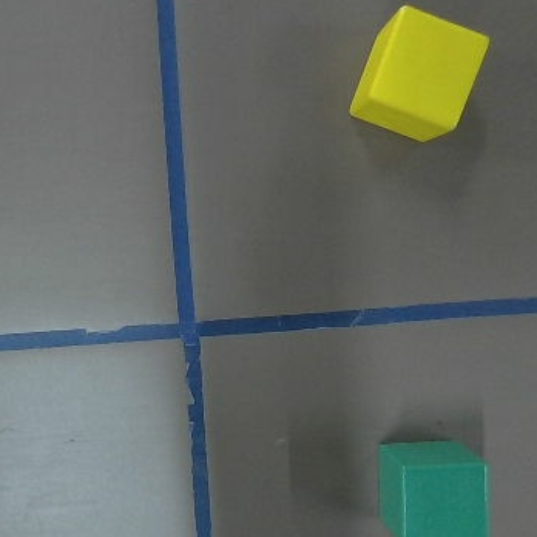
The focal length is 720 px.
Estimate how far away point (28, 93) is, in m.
0.419
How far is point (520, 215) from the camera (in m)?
0.428
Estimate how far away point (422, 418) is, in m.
0.445
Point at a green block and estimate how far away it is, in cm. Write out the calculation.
Position in the image: (431, 482)
Edge pixels: (380, 495), (488, 495)
Size in the image = 488 − 380 = 108 px
True size ≈ 6.2 cm
Distance = focal length × true size / size in the image = 720 × 6.2 / 108 = 41.3 cm
